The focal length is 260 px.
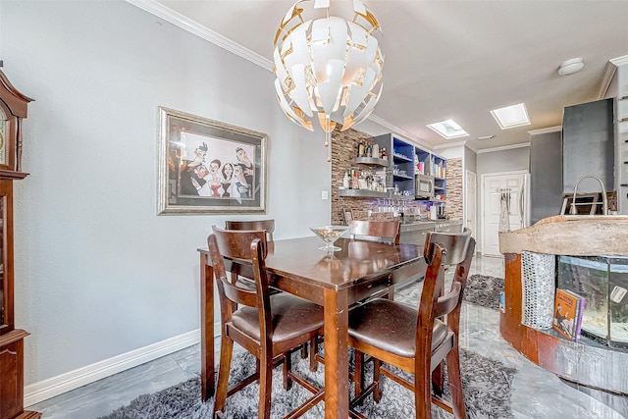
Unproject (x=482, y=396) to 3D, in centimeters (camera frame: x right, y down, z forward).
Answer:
(96, 107, 149)

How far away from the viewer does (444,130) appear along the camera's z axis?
211 inches

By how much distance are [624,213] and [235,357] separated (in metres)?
3.79

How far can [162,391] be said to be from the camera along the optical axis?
155cm

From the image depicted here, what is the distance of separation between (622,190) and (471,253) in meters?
2.76

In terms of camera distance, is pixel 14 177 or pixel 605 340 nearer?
pixel 14 177

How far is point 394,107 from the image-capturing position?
12.9 feet

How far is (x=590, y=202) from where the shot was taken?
3.29 metres

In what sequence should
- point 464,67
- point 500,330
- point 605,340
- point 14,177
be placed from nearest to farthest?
point 14,177, point 605,340, point 500,330, point 464,67

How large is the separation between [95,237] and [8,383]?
2.58 feet

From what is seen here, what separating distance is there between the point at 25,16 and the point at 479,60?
3.57 meters

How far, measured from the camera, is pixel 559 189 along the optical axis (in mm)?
4523

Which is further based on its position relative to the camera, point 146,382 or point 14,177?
point 146,382

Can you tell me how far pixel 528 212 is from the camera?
521 cm

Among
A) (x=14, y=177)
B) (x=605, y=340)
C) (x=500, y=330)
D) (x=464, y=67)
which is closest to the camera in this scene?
(x=14, y=177)

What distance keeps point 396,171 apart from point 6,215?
4.37 meters

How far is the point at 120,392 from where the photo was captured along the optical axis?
5.12 feet

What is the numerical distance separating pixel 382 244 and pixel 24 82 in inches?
92.3

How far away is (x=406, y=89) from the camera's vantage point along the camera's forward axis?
3346mm

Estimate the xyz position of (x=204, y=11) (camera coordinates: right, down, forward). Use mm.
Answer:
(-841, -1524, 2004)

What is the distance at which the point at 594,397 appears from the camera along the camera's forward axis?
1490 mm

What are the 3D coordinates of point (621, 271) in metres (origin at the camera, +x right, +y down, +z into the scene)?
(1.82, 0.37, 1.54)

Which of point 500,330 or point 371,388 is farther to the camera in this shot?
point 500,330
